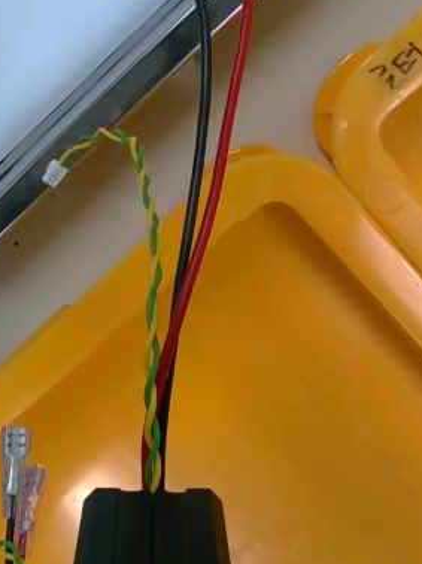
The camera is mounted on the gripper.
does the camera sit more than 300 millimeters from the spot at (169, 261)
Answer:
no
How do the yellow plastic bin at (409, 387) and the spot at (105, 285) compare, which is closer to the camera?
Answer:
spot at (105, 285)
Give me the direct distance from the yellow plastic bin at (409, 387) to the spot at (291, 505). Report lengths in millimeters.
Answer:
81
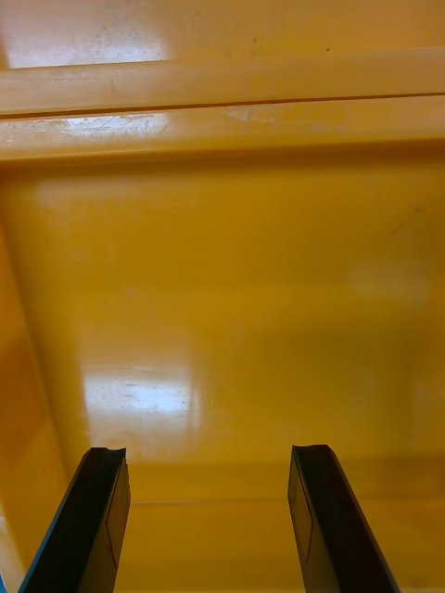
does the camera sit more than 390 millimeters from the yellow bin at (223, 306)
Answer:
no
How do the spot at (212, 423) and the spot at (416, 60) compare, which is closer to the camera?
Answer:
spot at (416, 60)
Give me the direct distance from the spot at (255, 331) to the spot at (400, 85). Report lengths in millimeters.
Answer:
156
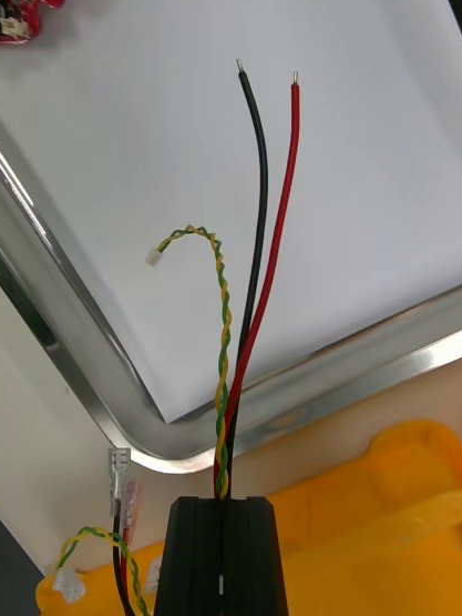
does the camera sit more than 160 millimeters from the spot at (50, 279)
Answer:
yes
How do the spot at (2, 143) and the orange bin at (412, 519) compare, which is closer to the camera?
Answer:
orange bin at (412, 519)
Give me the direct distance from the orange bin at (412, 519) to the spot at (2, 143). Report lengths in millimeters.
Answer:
256
